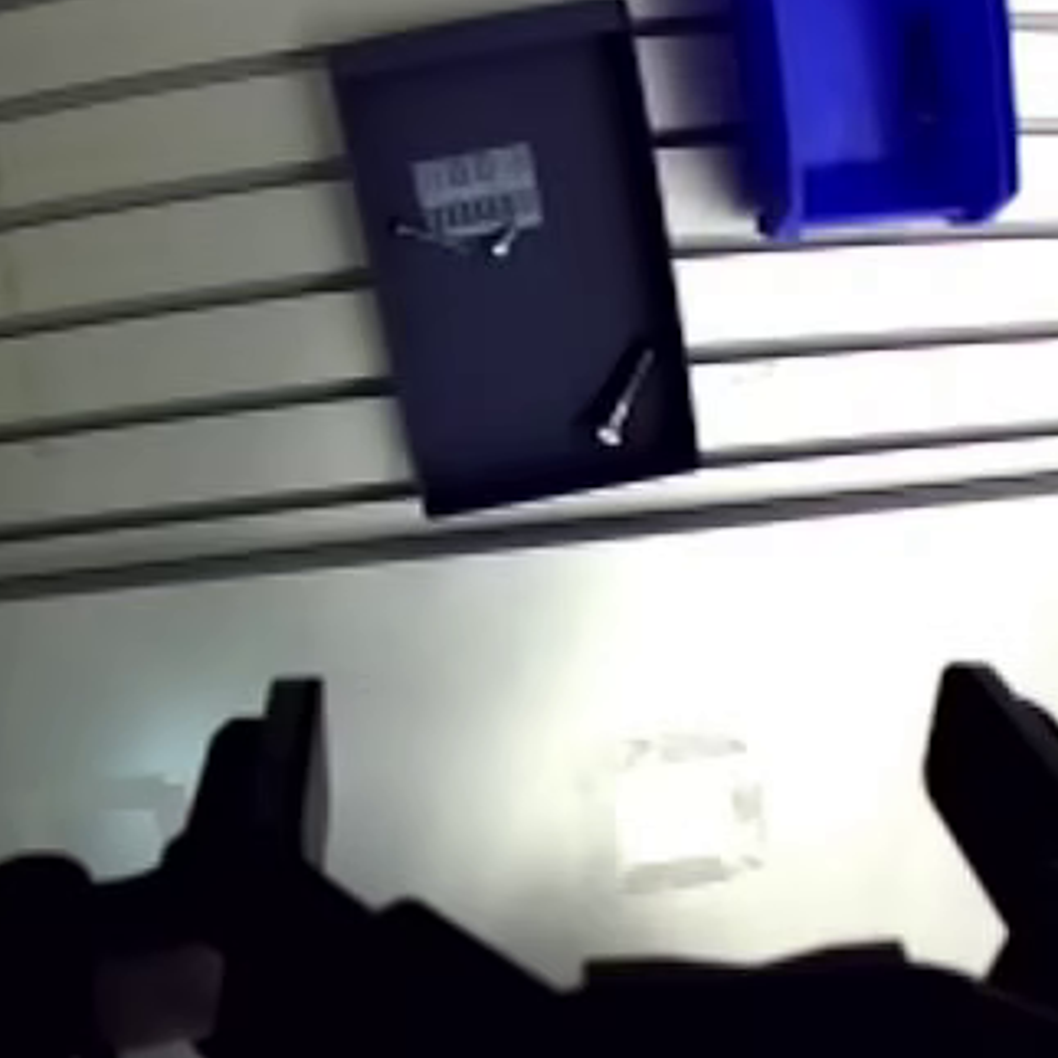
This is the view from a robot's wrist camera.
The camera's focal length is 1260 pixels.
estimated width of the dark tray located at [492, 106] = 5 in
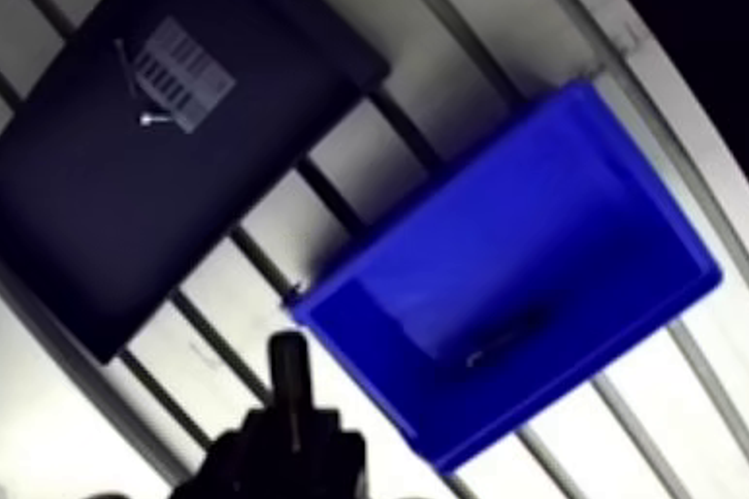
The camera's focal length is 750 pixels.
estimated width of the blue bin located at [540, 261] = 4 in
